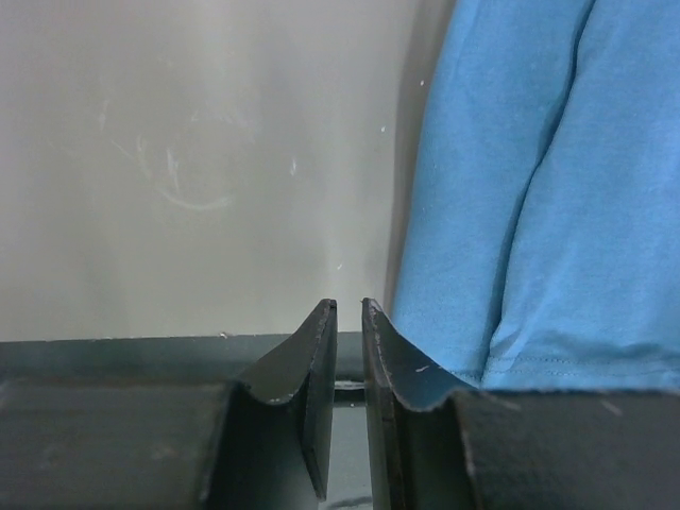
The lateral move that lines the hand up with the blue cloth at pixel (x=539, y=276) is 8.4 cm right.
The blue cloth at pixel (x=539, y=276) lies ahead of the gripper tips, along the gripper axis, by 3.0 cm.
